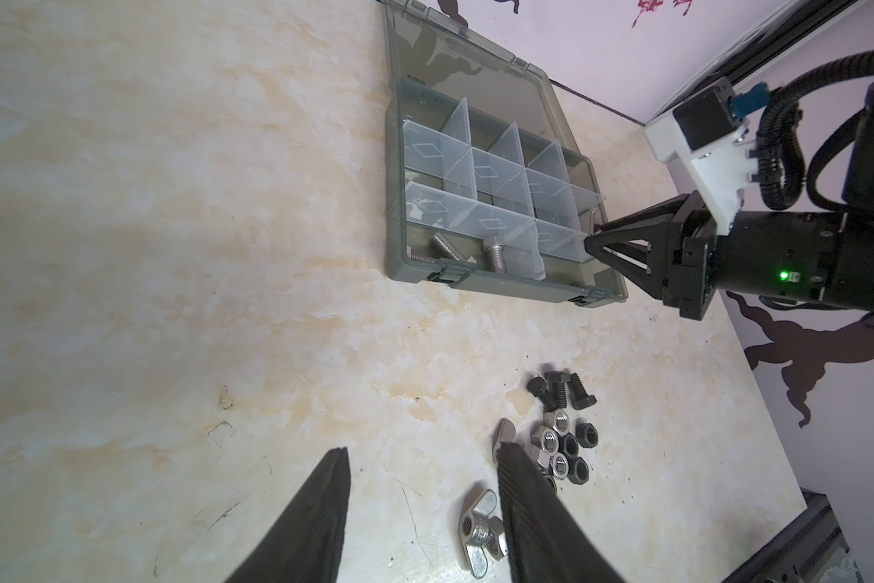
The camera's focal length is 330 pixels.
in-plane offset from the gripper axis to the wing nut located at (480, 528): right 0.048 meters and down 0.186 meters
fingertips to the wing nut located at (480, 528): 0.209 meters
